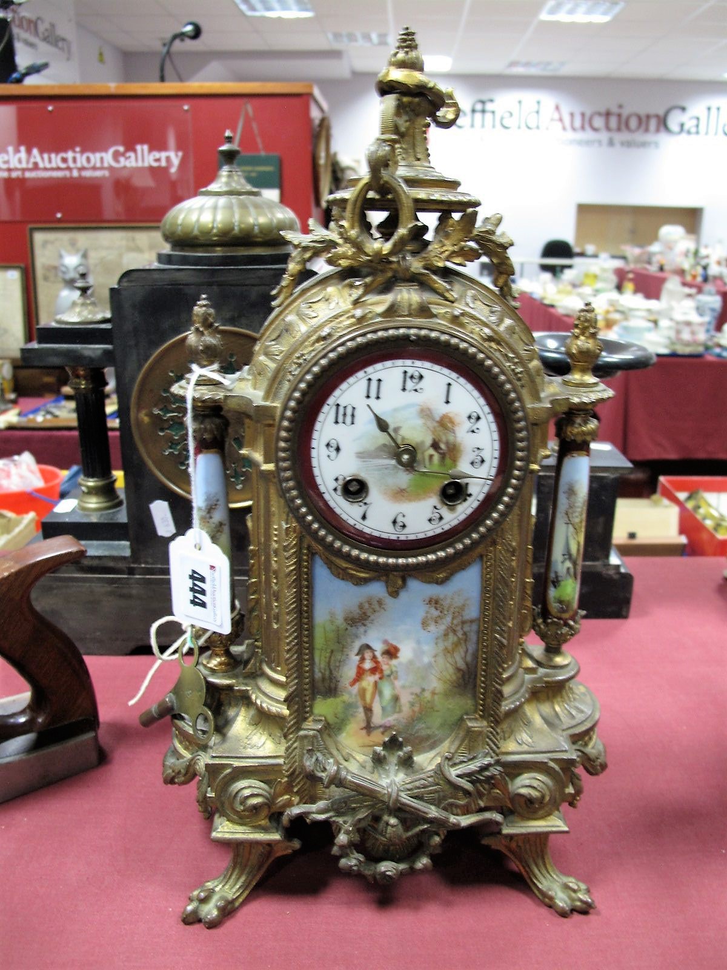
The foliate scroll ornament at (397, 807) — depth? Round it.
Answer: Depth: 57 centimetres.
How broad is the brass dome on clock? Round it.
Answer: My estimate is 8 centimetres.
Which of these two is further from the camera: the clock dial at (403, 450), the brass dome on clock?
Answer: The brass dome on clock, I'd say.
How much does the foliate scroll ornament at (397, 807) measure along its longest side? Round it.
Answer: Somewhere around 10 centimetres.
